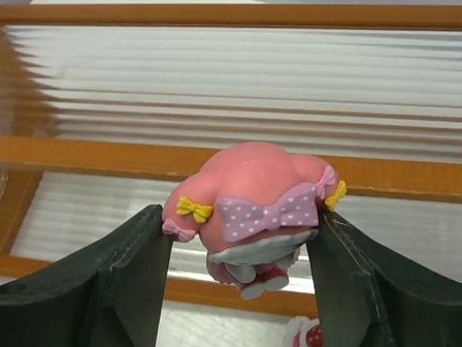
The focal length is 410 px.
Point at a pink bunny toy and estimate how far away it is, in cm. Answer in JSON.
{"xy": [252, 202], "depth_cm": 11.3}
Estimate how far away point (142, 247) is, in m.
0.107
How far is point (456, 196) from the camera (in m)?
0.201
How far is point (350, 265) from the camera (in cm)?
9.2
